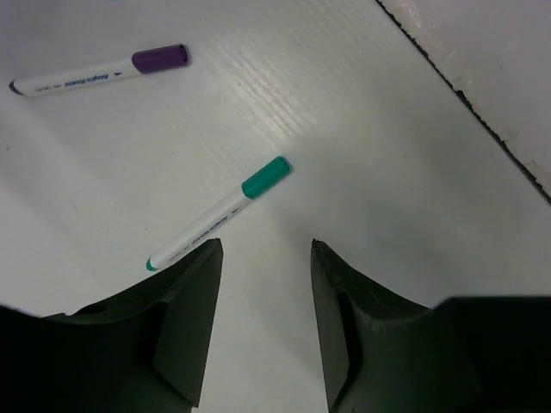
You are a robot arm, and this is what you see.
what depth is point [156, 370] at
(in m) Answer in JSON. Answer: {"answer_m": 0.073}
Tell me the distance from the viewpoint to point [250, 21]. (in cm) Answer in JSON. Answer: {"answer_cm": 19.0}
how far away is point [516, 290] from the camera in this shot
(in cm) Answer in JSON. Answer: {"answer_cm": 20.0}
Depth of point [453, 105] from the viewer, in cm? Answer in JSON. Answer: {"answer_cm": 18.1}
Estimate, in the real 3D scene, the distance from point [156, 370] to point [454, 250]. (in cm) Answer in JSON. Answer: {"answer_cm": 18.4}
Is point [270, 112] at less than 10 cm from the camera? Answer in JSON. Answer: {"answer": false}
